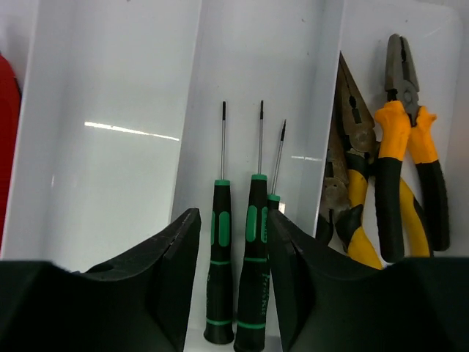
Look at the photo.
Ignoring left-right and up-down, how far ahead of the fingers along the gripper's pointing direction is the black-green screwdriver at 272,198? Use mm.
The approach depth from the fingertips to the black-green screwdriver at 272,198 is about 24 mm.
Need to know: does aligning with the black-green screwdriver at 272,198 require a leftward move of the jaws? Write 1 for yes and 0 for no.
0
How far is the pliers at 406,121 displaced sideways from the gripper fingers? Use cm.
To line the gripper up with the pliers at 406,121, it needs to move 10.5 cm right.
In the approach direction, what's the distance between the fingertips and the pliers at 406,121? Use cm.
Measured along the approach axis, the fingertips are short of the pliers at 406,121 by 5.6 cm.
